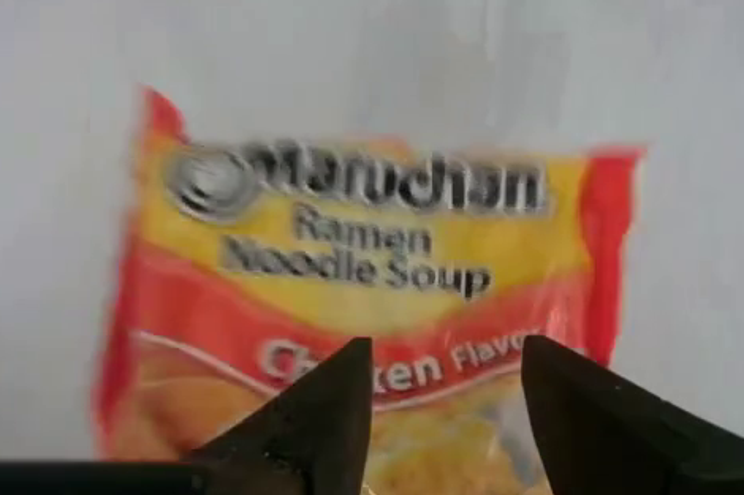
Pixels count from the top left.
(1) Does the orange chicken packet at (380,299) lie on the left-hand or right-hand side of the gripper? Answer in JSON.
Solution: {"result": "left"}
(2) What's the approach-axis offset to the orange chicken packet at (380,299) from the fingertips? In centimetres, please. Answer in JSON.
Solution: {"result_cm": 3.3}
